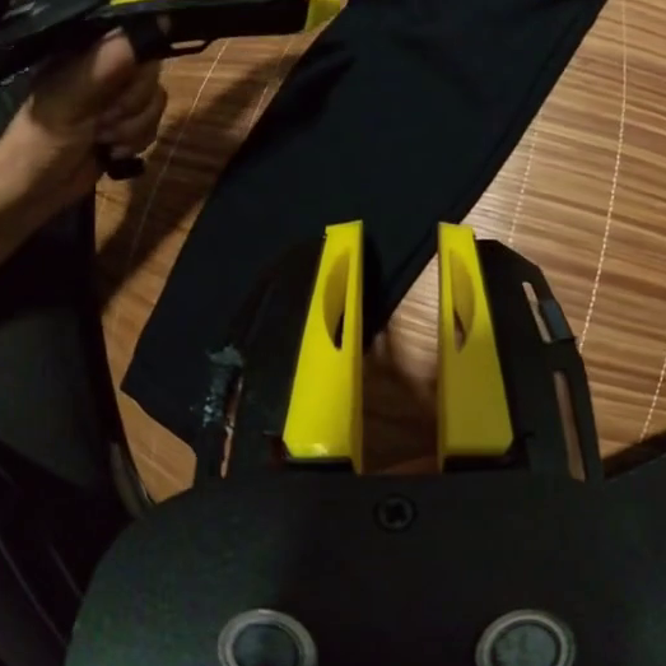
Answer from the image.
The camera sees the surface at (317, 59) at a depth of 0.199 m.
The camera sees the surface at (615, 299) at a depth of 0.153 m.
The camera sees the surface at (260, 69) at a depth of 0.224 m.
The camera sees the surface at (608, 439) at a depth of 0.158 m.
